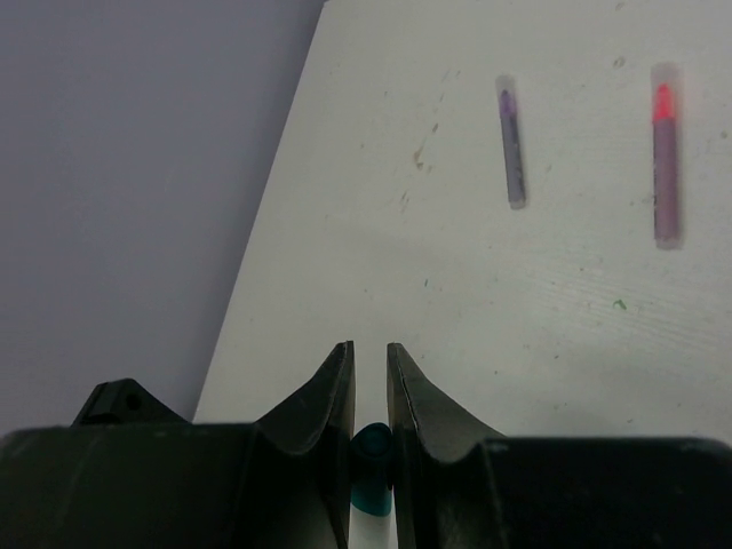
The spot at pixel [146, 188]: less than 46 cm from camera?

no

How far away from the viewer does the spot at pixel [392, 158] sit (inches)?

18.2 in from the camera.

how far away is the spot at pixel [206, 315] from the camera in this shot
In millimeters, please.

It's 689 mm away.

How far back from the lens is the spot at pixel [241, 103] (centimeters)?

Its depth is about 66.0 cm.

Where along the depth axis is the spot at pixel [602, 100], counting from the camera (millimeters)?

The depth is 311 mm.

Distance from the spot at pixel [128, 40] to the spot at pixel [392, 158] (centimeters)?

Around 38.4 cm, point to point.

